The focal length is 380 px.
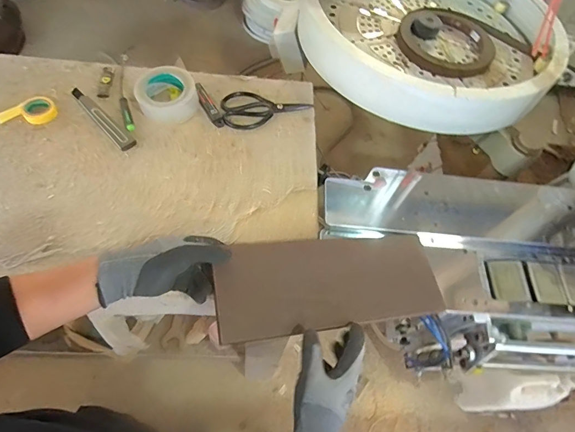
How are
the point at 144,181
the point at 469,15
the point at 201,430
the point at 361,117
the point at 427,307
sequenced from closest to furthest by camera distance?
the point at 427,307
the point at 144,181
the point at 469,15
the point at 201,430
the point at 361,117

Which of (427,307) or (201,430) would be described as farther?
(201,430)

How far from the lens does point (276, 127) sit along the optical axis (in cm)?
79.4

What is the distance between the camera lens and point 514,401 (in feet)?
3.15

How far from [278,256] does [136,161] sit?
1.157 feet

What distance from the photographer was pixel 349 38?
957mm

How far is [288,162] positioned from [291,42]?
0.45 meters

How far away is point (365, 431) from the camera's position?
1389 millimetres

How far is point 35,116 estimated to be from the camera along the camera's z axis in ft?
2.44

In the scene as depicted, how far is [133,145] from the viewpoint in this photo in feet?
2.43

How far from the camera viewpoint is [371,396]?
143.4cm

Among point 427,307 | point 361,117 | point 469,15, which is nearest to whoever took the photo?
point 427,307

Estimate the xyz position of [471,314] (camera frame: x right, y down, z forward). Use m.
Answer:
(0.316, 0.168, 0.646)

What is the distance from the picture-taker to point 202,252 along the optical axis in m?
0.52

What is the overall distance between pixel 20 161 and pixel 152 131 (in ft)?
0.77

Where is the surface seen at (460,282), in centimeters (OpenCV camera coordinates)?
(55.4, 21.4, 120.8)

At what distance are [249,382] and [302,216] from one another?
1.00 m

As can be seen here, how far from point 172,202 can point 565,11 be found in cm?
209.3

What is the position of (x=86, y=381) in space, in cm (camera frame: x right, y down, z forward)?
(-69.7, 57.3, 134.3)

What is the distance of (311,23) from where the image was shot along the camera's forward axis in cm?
96.0

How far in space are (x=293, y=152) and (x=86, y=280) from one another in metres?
0.44

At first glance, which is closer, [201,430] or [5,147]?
[5,147]

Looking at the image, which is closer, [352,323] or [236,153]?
[352,323]
